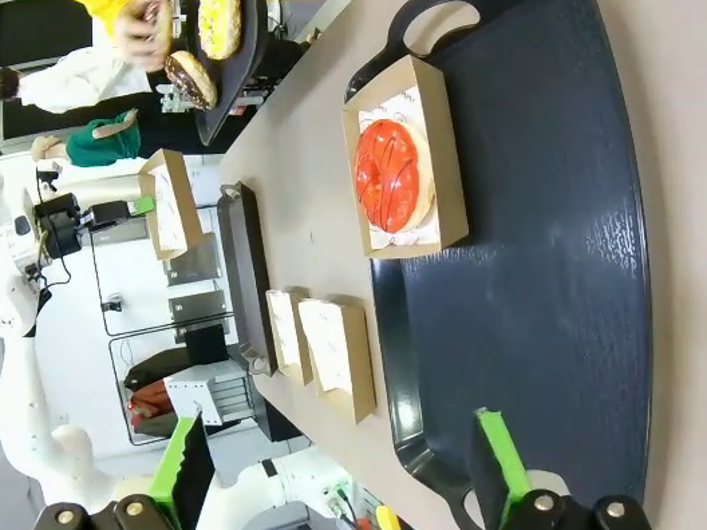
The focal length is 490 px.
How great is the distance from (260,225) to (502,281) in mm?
633

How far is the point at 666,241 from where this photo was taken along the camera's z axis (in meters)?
0.217

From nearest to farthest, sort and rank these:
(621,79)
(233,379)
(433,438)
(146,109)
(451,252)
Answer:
1. (621,79)
2. (451,252)
3. (433,438)
4. (233,379)
5. (146,109)

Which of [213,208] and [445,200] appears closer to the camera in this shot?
[445,200]

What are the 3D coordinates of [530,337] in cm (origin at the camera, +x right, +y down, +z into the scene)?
(12.1, 4.8, 31.5)

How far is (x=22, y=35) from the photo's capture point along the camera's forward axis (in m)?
3.642

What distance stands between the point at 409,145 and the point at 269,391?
0.817m

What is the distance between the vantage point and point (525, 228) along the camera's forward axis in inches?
12.06

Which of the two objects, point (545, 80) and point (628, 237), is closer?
point (628, 237)

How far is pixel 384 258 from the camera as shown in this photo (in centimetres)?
45.3

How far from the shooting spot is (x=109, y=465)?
3.757m

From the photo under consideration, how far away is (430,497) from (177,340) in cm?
399.3

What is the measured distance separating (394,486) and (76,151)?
2.706 m

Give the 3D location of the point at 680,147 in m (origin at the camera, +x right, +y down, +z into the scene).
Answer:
(0.163, -0.060, 0.200)

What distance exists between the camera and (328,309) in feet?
1.948

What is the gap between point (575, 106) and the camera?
0.252m

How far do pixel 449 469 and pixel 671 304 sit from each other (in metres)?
0.276

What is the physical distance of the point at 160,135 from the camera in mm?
2747

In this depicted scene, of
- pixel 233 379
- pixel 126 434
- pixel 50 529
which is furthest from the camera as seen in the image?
pixel 126 434

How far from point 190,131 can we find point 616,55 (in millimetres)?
2932

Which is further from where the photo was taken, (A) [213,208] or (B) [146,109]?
(A) [213,208]

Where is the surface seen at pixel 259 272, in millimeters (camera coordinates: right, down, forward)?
(-175, 13, 892)

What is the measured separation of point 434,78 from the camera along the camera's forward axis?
1.121 ft
